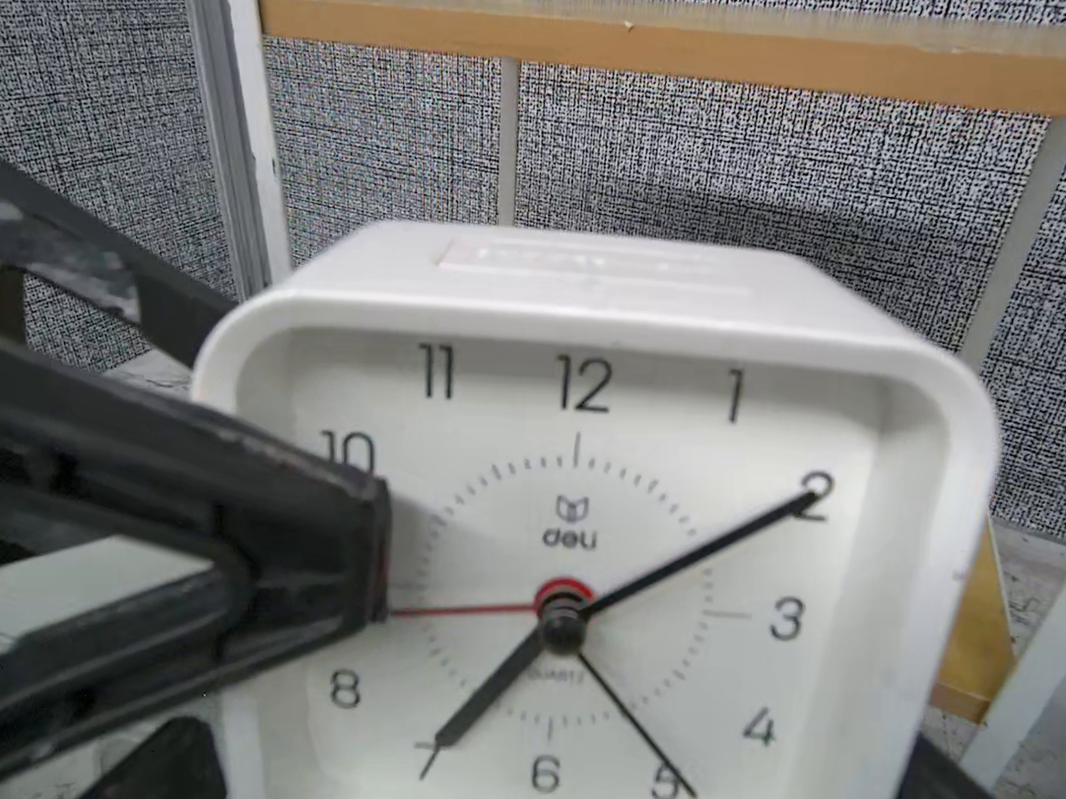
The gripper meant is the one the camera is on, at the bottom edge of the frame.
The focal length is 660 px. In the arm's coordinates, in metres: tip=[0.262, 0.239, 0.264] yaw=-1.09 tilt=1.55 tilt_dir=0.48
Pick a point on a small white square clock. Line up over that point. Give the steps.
Small white square clock: pixel (582, 585)
Where the gripper would land: (534, 758)
Error right in the image ≈ 0.005 m
Error up in the image ≈ 0.002 m
Image right, in the arm's axes = (cos(yaw), sin(yaw)) = (cos(-1.09), sin(-1.09)) = (0.462, -0.887)
Image up, in the arm's axes = (-sin(yaw), cos(yaw)) = (0.887, 0.462)
Move = error right × image right + error up × image up = 0.005 × (0.462, -0.887) + 0.002 × (0.887, 0.462) = (0.004, -0.004) m
Target = tip + move = (0.262, 0.239) + (0.004, -0.004) = (0.266, 0.235) m
Length of the move = √(0.004² + (-0.004)²) = 0.006 m
Lined up to begin with (within 0.02 m)? 0.006 < 0.02, so yes
